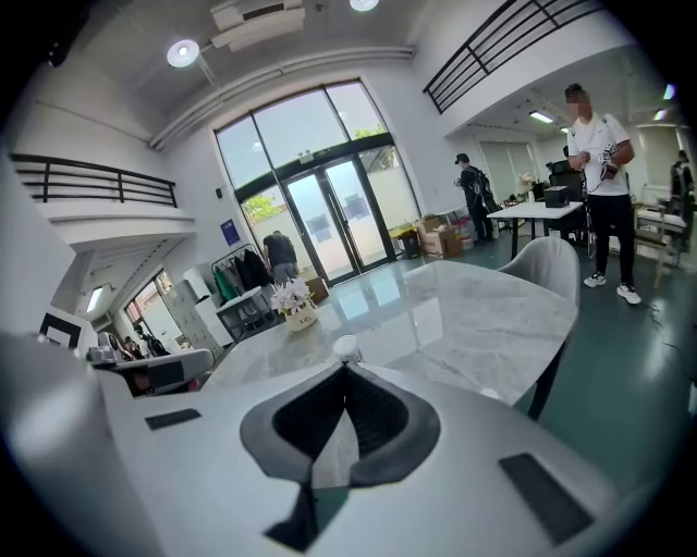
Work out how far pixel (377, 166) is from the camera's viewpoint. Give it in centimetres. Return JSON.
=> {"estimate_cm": 299.8}
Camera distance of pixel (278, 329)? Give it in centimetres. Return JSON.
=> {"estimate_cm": 73.4}
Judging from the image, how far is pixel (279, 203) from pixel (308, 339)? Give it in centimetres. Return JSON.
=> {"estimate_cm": 321.8}
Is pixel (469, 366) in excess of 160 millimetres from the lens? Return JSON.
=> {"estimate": true}
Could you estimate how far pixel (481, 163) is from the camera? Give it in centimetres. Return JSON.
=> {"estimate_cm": 282.9}
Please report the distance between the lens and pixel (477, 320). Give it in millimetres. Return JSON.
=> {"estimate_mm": 321}
